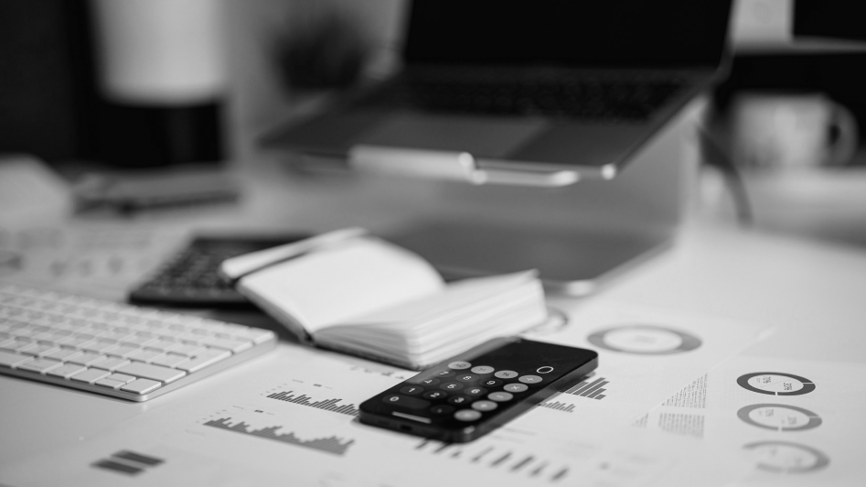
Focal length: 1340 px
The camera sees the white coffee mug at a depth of 1.170 metres.
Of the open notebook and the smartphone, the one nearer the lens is the smartphone.
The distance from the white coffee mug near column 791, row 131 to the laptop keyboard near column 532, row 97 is 0.299 metres.
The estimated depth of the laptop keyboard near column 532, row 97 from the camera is 0.991 metres.
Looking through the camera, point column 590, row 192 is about 1.020 metres away.
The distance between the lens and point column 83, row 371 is 0.712 metres.
